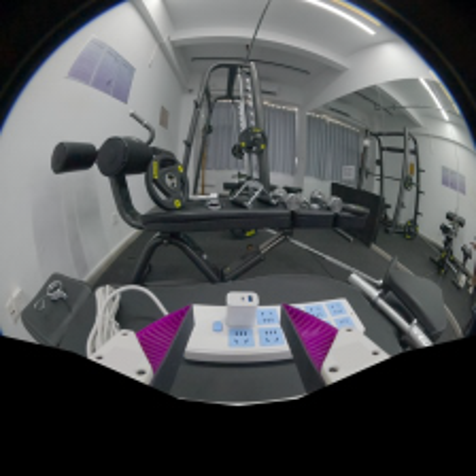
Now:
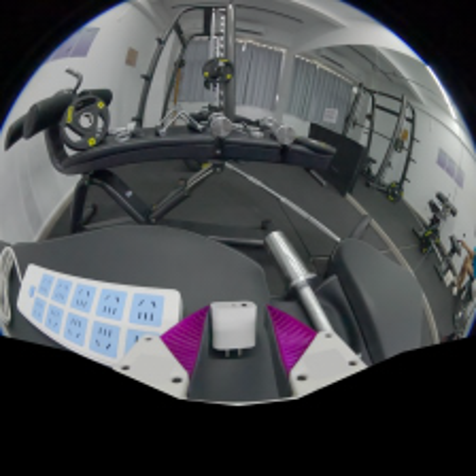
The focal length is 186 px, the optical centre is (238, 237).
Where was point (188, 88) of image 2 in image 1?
[215, 155]
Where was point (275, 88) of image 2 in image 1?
[293, 150]
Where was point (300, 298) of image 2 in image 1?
[378, 306]
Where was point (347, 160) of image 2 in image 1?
[368, 213]
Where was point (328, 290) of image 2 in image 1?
[390, 299]
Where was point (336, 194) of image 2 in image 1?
[363, 246]
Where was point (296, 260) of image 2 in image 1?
[371, 286]
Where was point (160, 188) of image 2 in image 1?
[212, 253]
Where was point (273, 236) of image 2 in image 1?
[353, 276]
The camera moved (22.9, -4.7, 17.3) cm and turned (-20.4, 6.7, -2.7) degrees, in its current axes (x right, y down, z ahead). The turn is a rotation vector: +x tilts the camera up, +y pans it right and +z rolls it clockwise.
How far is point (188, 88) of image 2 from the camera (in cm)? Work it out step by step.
In image 1: (215, 155)
Lens distortion: too large to triangulate
Depth ≈ 285.0 cm
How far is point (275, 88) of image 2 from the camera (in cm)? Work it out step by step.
In image 1: (293, 150)
Lens distortion: too large to triangulate
Depth ≈ 312.3 cm
